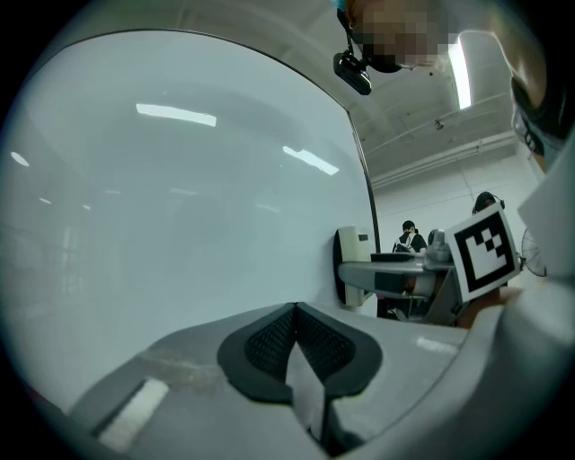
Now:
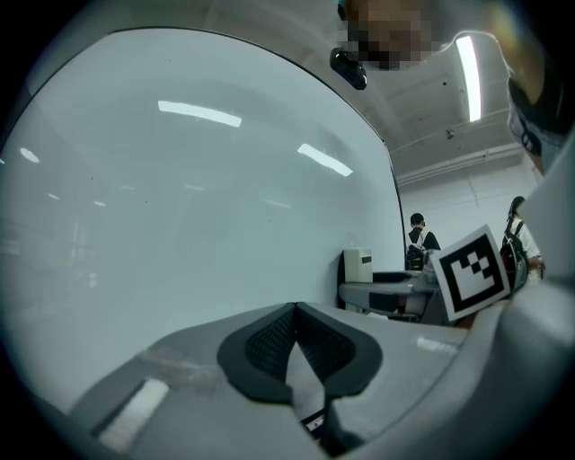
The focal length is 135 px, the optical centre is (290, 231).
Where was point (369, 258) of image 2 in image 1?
moved
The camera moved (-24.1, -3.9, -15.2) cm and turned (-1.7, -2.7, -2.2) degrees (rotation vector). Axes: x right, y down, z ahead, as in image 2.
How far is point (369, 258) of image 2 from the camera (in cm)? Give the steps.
Match in image 1: it moved, so can't triangulate
Depth by eye ≈ 20.5 cm
